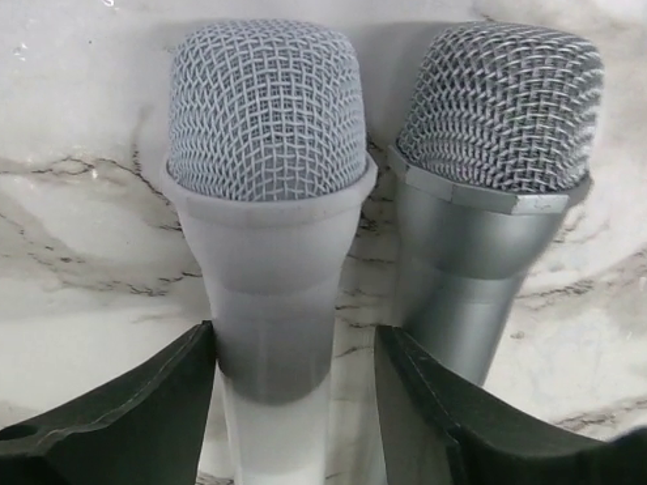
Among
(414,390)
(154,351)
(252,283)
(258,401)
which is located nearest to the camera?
(414,390)

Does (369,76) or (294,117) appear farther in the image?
(369,76)

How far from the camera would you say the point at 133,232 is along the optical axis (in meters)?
0.151

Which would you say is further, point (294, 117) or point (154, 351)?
point (154, 351)

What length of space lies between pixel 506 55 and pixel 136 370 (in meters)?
0.100

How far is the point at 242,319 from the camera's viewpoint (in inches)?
4.94

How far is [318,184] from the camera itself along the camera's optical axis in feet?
0.360

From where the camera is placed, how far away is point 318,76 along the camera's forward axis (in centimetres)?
10.9

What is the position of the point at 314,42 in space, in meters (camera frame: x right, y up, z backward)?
(-0.002, 0.042, -0.109)

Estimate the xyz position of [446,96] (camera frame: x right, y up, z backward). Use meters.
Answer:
(0.026, 0.031, -0.112)

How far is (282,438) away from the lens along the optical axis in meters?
0.146

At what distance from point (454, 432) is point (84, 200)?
0.119 meters

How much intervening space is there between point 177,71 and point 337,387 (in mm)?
127

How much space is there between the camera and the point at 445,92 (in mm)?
112

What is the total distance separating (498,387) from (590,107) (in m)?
0.131

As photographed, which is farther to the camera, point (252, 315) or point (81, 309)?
point (81, 309)

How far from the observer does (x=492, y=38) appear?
0.109m

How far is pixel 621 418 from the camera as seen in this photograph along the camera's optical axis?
0.755 feet

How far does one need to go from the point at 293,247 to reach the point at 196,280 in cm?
6.1

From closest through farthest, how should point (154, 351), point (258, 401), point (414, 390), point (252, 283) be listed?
1. point (414, 390)
2. point (252, 283)
3. point (258, 401)
4. point (154, 351)

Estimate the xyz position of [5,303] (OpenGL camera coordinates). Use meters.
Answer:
(-0.097, -0.019, -0.154)

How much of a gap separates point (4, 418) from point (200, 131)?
135 millimetres

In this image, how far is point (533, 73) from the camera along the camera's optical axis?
0.351 ft
